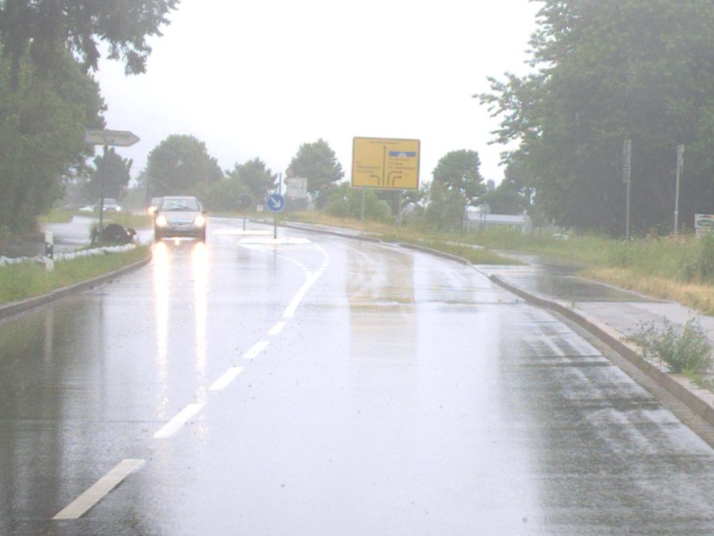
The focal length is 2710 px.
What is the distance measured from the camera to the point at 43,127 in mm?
64636

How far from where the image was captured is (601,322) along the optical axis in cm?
3406

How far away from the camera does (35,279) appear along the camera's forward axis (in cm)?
3853

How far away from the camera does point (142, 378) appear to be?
61534 mm

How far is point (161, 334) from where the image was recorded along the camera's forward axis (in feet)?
202

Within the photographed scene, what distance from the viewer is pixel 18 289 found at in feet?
121

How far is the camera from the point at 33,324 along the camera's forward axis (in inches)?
1499

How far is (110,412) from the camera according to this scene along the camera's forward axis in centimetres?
6133

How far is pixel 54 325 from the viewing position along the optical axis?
129 feet
